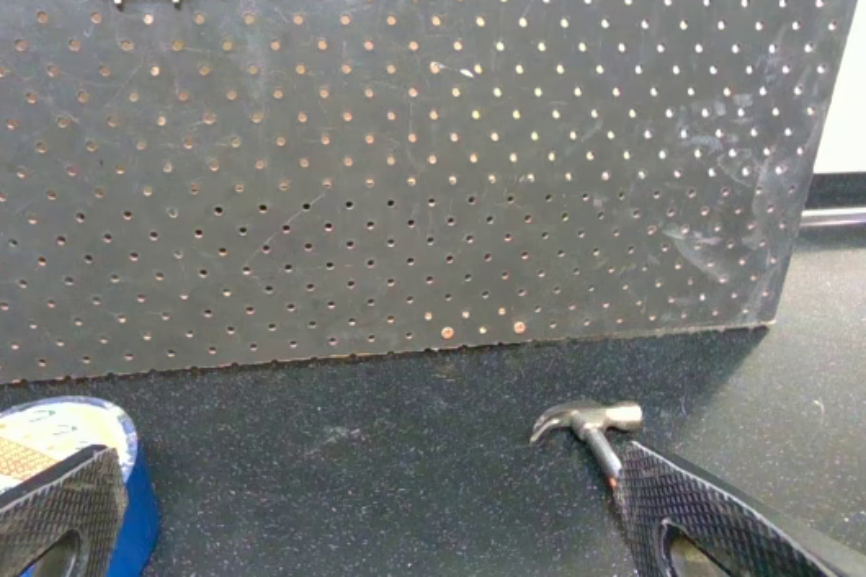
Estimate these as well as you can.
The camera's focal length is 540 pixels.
<question>sideways and vertical correction to aim the gripper at the tape roll seen at (0, 468)?</question>
<answer>Shift it 0.163 m left and 0.105 m down.</answer>
<question>Would the tool's pointing direction hit within 0.05 m of the pegboard seen at (343, 185)? Reply YES or NO.</question>
<answer>YES.</answer>
<question>How deep is the tape roll seen at (0, 468) relative to the fingertips, in the gripper's pointing direction?</question>
<answer>Roughly 0.089 m.</answer>
